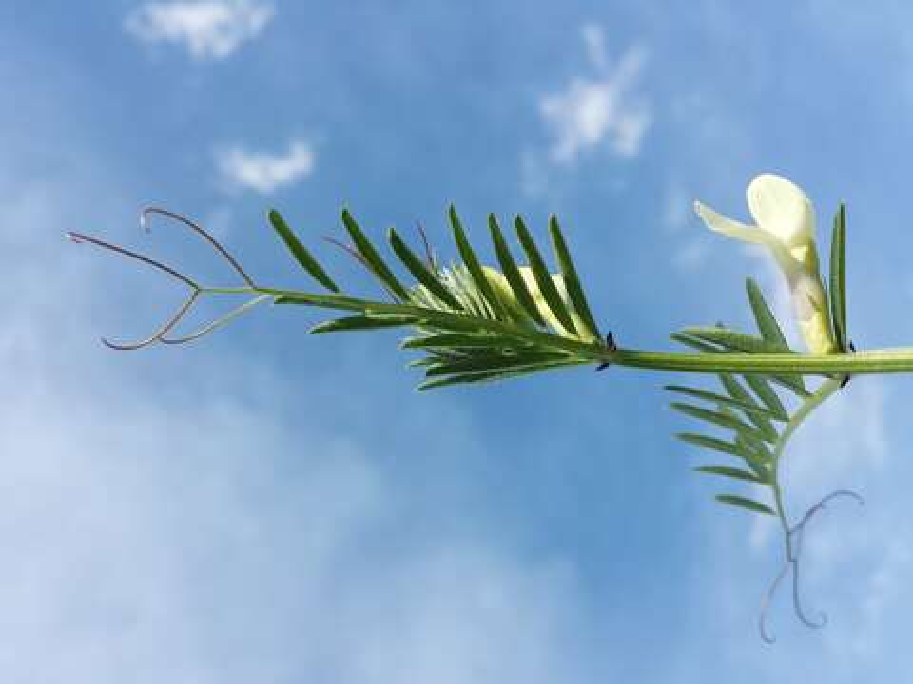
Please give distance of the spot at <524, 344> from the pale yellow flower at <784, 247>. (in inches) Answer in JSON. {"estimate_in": 1.6}
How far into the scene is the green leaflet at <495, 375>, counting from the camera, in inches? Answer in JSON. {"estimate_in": 9.4}
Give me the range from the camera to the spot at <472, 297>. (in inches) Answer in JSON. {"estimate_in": 9.3}
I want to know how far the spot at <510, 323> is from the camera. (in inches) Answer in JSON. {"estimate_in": 9.0}
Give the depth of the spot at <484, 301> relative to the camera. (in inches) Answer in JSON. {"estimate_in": 9.2}
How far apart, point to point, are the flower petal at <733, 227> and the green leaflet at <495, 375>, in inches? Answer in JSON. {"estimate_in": 1.5}
